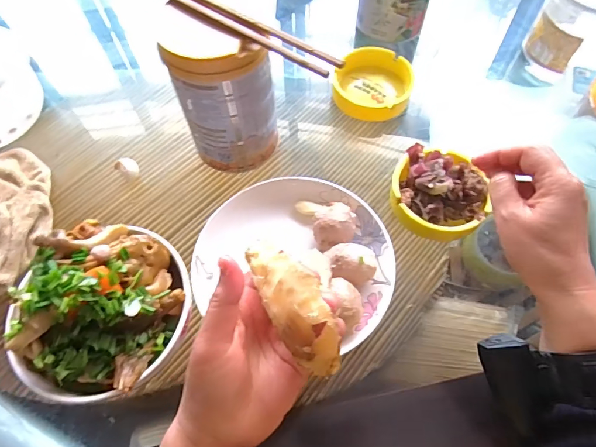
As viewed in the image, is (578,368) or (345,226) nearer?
(578,368)

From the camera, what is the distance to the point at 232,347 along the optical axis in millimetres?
246

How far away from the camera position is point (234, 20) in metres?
0.342

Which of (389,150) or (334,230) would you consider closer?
(334,230)

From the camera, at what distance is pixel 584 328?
0.909ft

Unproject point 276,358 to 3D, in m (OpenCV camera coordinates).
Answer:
(-0.015, 0.093, 0.279)

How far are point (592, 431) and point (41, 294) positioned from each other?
0.386 m

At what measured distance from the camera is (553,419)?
287 mm

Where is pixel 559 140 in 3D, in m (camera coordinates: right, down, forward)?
(0.350, -0.112, 0.538)

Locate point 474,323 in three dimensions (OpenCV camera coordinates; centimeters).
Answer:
(20.5, 11.6, 46.8)

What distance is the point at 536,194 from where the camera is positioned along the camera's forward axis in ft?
1.007

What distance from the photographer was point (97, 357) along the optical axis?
0.293 m

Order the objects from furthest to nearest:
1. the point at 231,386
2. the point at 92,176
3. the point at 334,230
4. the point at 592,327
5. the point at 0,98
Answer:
the point at 92,176, the point at 0,98, the point at 334,230, the point at 592,327, the point at 231,386

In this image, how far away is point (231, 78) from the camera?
0.348 metres

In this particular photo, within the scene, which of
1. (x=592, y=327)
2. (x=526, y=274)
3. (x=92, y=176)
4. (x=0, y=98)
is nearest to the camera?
(x=592, y=327)

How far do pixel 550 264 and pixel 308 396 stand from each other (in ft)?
0.875

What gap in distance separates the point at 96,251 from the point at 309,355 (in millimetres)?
177

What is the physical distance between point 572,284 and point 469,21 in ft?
1.862

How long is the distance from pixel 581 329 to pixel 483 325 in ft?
0.632

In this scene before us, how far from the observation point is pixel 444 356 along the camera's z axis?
1.502 feet

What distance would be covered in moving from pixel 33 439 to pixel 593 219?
27.01 inches

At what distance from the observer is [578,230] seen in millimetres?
288

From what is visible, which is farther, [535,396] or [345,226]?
[345,226]
